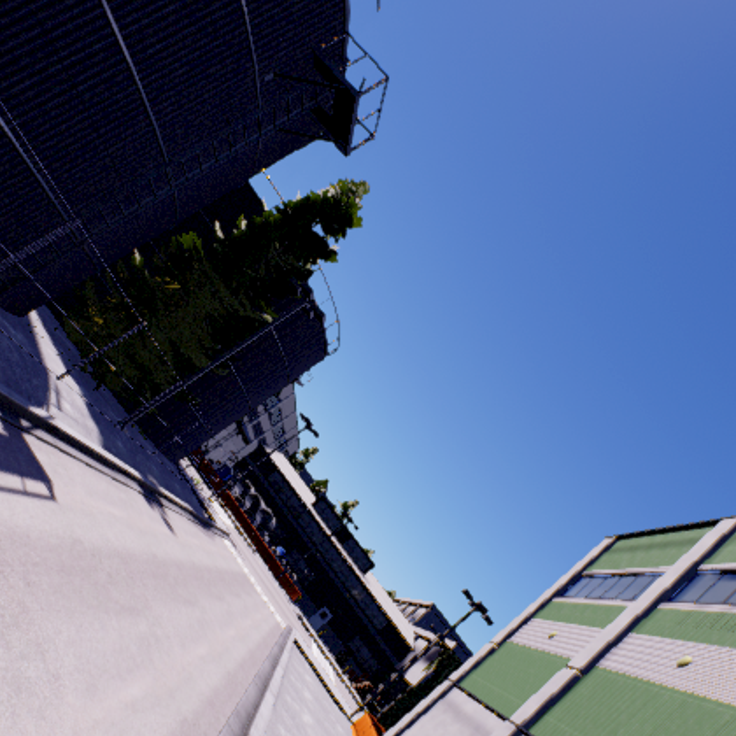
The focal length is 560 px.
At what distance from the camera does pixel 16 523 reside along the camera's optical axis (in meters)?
7.10

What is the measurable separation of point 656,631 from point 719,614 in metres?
1.97

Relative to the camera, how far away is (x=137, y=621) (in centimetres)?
911

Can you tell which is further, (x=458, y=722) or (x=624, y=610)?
(x=458, y=722)

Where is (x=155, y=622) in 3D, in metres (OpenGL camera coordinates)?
(-4.04, -4.81, -9.96)

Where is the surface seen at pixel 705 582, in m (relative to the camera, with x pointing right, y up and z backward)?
(9.93, -6.49, -17.93)

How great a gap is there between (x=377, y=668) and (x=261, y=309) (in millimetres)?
50564

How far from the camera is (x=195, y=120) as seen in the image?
47.8ft

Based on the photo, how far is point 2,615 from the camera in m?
5.32

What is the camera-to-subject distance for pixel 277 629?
2868 centimetres

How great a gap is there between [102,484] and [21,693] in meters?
9.13

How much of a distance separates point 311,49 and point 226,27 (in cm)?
292

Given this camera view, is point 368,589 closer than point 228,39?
No

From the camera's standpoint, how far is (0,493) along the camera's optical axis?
23.8ft

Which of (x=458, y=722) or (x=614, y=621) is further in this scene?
(x=458, y=722)

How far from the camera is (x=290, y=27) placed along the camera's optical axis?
47.9ft

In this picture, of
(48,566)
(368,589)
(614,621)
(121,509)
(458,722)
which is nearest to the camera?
(48,566)

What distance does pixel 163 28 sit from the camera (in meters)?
12.4

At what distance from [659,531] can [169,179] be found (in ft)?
73.8

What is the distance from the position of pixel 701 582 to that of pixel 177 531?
1691cm

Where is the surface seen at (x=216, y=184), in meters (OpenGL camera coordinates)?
(-5.03, 5.92, -17.97)

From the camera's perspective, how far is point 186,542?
772 inches

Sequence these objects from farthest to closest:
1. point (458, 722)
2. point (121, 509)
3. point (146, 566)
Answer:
point (458, 722), point (121, 509), point (146, 566)
